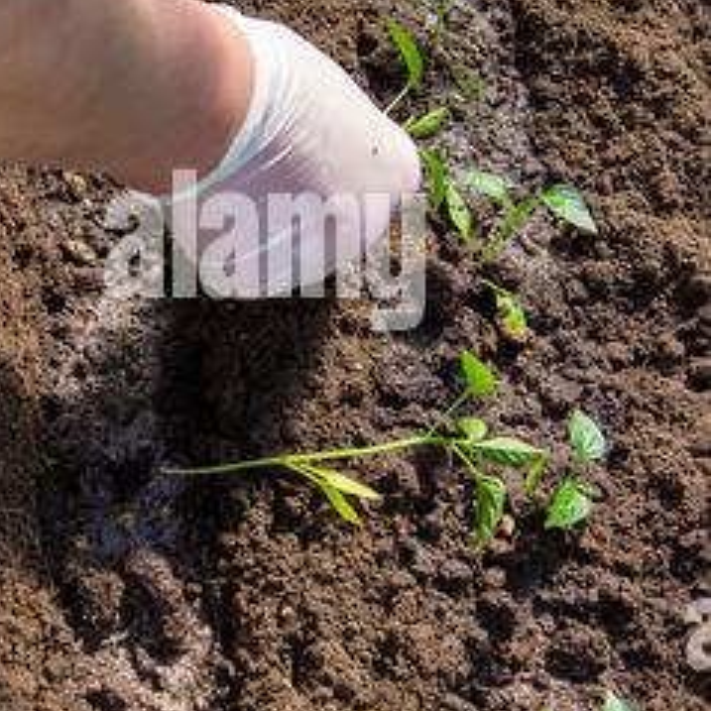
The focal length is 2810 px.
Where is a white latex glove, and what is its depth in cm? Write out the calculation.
Pixel: (298, 171)
Edges: (236, 296), (343, 72)
Apparent size = sqrt((343 - 236)**2 + (296 - 72)**2) = 248 px
True size ~ 9.8 cm
Depth = focal length * true size / apparent size = 2810 * 9.8 / 248 = 111.0 cm
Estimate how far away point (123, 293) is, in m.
1.150
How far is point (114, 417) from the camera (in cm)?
112.2
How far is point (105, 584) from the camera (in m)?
1.075
